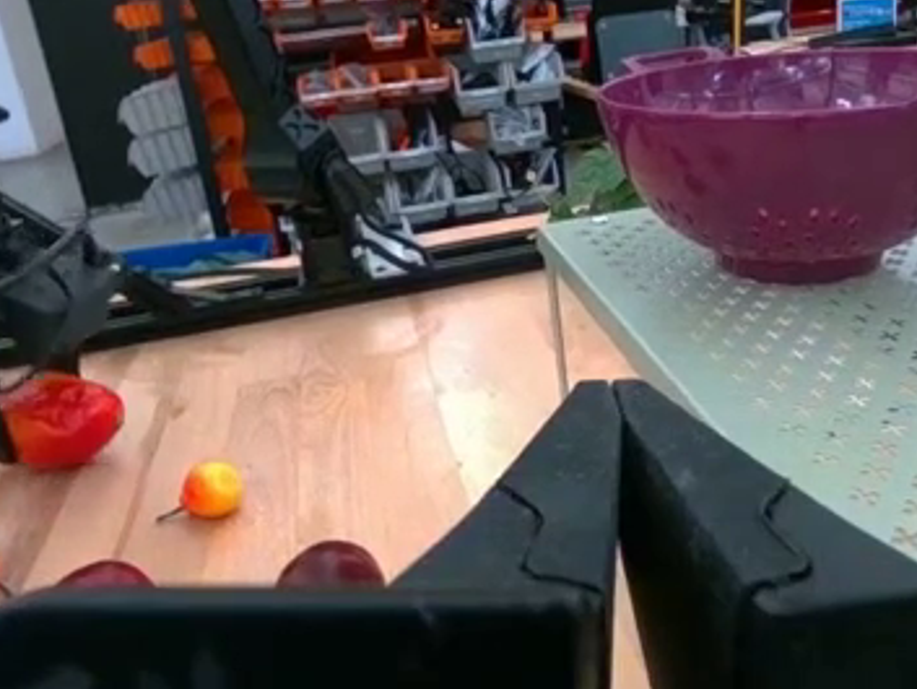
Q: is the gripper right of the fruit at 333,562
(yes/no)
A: Yes.
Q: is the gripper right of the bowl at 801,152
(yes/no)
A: No.
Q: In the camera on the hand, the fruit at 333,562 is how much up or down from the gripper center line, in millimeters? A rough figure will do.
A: Down by 188 millimeters.
